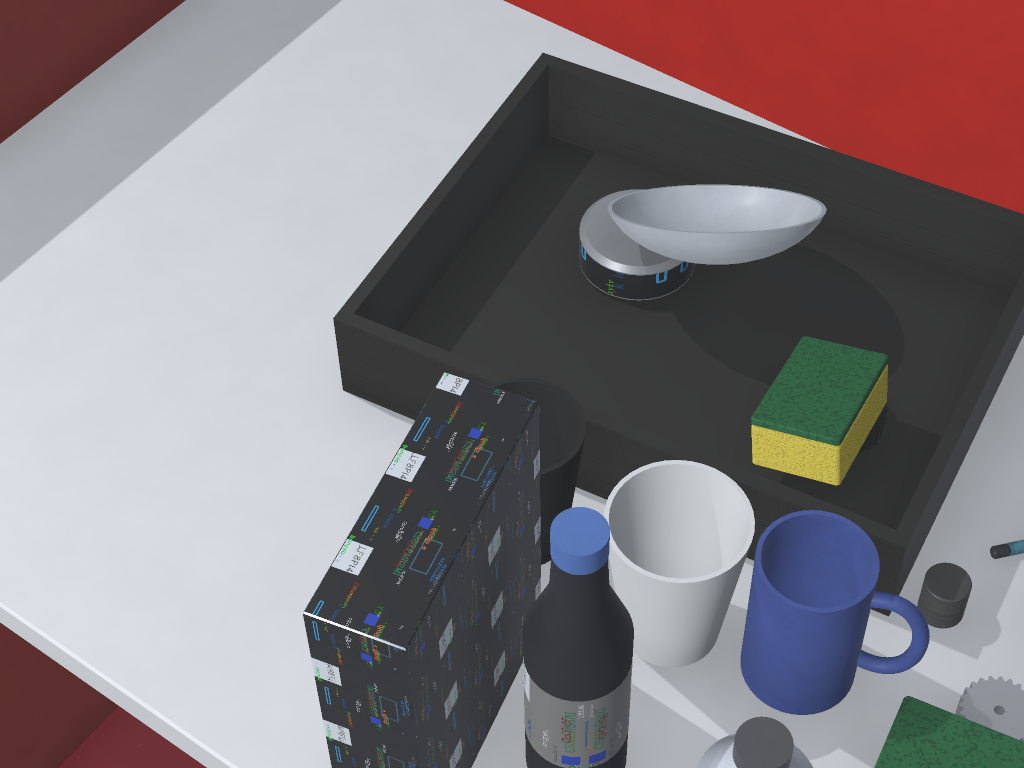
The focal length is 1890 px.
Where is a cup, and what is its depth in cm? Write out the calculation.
Pixel: (680, 542)
Opposite edges: (672, 460), (696, 661)
Size in the image = √((696 − 672)² + (661 − 460)²) = 202 px
Physical size ≈ 12.9 cm
Depth = focal length × physical size / size in the image = 1890 × 12.9 / 202 = 120.7 cm
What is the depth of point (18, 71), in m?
1.452
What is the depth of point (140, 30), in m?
1.550
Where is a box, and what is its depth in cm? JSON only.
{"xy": [433, 587], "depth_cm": 93.7}
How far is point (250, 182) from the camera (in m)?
1.440
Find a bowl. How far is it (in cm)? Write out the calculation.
Pixel: (716, 216)
Opposite edges: (617, 224), (817, 224)
Size in the image = 817 − 617 = 200 px
Physical size ≈ 13.3 cm
Depth = focal length × physical size / size in the image = 1890 × 13.3 / 200 = 125.7 cm
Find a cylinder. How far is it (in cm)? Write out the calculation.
Pixel: (944, 595)
Opposite edges: (935, 626), (953, 564)
Size in the image = √((953 − 935)² + (626 − 564)²) = 65 px
Physical size ≈ 4.0 cm
Depth = focal length × physical size / size in the image = 1890 × 4.0 / 65 = 116.3 cm
